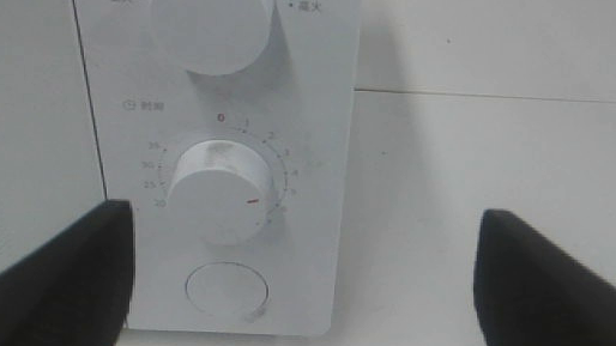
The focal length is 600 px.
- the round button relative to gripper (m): 0.035 left / 0.101 down / 0.111 forward
